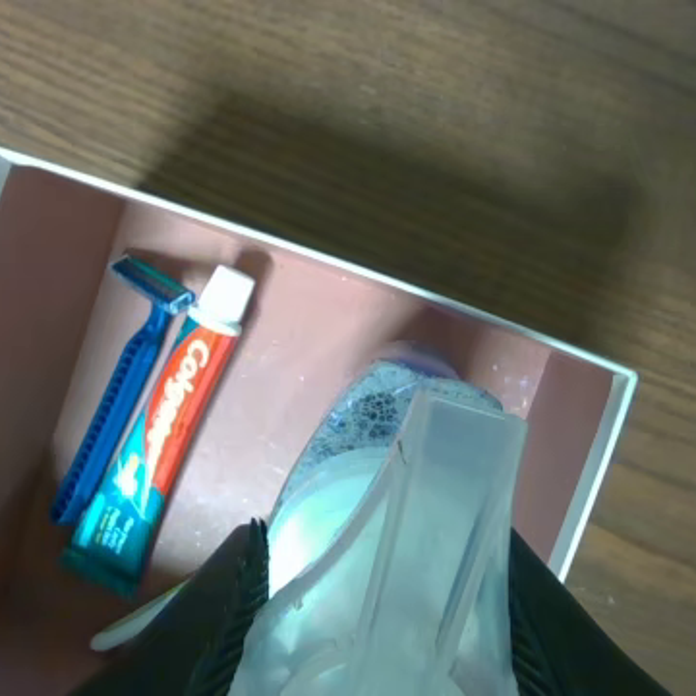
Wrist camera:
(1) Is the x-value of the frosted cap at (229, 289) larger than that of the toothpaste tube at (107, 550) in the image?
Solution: yes
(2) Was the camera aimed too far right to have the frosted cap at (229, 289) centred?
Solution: yes
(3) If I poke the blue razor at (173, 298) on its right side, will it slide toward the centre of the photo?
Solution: no
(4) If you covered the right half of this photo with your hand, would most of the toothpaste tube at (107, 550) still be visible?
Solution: yes
